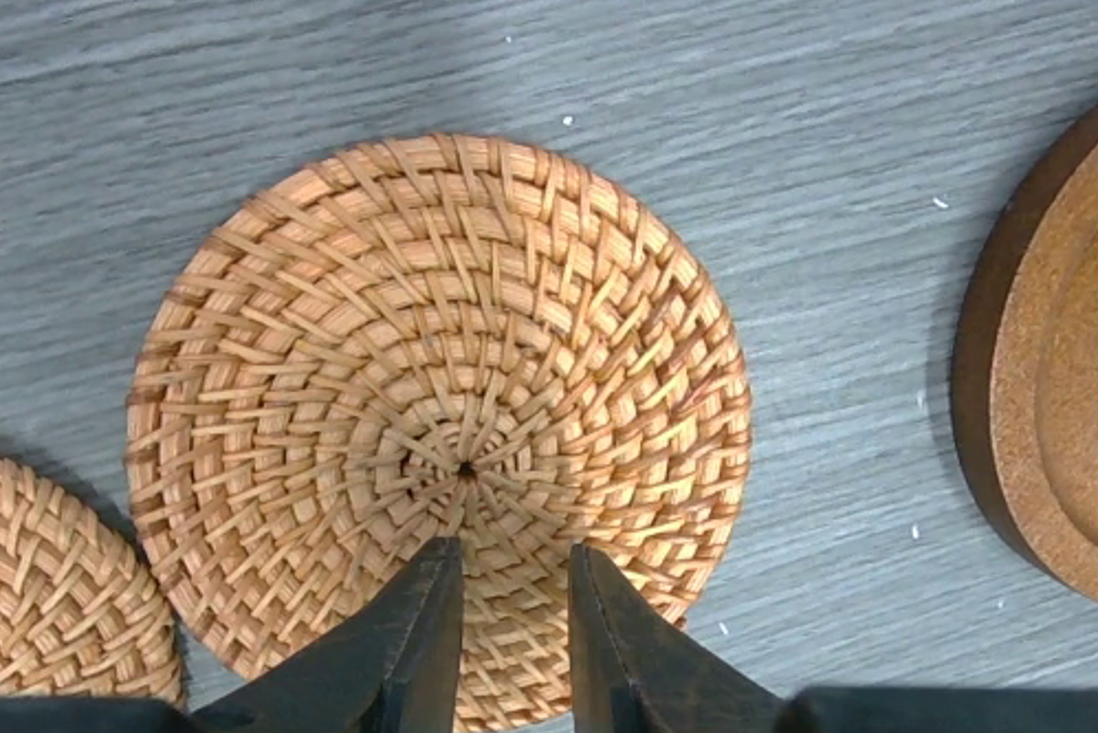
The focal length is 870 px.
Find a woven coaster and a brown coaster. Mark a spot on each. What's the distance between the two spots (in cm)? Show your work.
Woven coaster: pixel (441, 335), depth ≈ 13.8 cm
Brown coaster: pixel (1090, 337), depth ≈ 15.6 cm
Gap in the image plane ≈ 11.7 cm
Depth gap = 15.6 - 13.8 = 1.8 cm
Straight-line distance = sqrt(gap in the image plane^2 + depth gap^2) = sqrt(11.7^2 + 1.8^2) = 11.8 cm
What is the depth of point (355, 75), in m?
0.133
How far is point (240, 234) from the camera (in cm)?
13.1
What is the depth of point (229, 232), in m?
0.130
